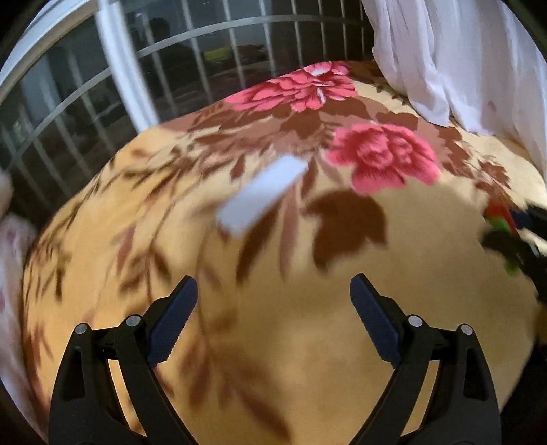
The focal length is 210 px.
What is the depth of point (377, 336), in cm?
7.5
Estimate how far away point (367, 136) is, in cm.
29.6
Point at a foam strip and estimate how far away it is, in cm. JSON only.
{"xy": [263, 195], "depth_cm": 20.9}
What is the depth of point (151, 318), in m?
0.072
